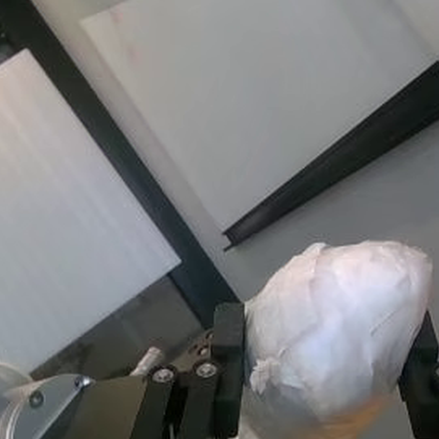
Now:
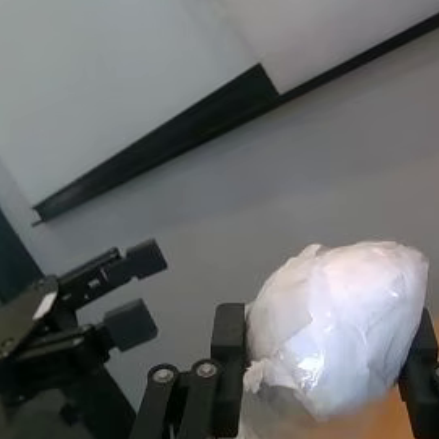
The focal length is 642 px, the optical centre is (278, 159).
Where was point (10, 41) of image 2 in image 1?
[193, 76]
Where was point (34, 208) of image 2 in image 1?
[224, 233]
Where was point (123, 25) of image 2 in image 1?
[296, 44]
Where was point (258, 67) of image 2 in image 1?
[437, 65]
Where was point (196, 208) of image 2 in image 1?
[381, 222]
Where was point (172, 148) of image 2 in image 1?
[352, 162]
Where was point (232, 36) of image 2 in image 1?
[406, 38]
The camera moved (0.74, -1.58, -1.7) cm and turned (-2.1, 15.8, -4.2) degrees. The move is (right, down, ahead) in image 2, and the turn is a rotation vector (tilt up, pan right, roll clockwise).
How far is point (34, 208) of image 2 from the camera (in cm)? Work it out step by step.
In image 1: (224, 233)
Lens distortion: small
With the camera's turn undone = (224, 233) rotated by (2.1, -15.8, 4.2) degrees = (32, 202)
Shift in y = 202 − 208 = -6 px, too small to triangulate
Estimated depth ≈ 188.9 cm
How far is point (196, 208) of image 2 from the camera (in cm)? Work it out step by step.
In image 1: (381, 222)
Lens distortion: small
With the camera's turn undone = (381, 222) rotated by (2.1, -15.8, 4.2) degrees = (199, 199)
Shift in y = 199 − 208 = -9 px, too small to triangulate
Estimated depth ≈ 111.4 cm
